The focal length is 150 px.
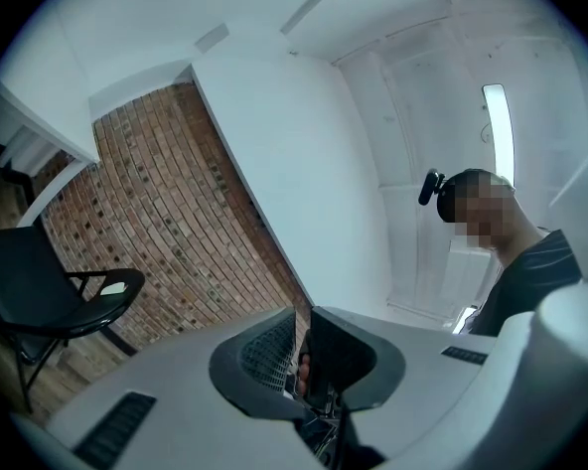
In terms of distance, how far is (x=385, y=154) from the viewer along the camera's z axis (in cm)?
150.1

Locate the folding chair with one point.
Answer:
(43, 300)

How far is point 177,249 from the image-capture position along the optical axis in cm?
76.6

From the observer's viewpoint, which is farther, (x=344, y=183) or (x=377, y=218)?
(x=377, y=218)

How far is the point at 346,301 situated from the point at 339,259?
1.910 ft

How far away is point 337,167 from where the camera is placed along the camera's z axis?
4.170ft

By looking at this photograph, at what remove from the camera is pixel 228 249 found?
951 mm

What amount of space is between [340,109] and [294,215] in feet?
4.105

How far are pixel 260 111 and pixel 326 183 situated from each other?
28.92 inches

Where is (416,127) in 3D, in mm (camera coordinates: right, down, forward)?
(1284, -1135, 1099)

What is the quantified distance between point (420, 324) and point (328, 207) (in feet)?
10.684

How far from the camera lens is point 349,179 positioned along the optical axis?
1390 mm

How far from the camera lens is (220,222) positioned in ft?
2.980

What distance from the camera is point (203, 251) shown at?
856 mm

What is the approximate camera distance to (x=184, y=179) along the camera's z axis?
2.463ft

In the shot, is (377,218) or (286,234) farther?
(377,218)

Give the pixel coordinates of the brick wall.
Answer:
[172,232]

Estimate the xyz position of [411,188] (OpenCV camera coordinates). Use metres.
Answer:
(1.417, -0.564, 1.485)

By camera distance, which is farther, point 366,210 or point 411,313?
point 411,313
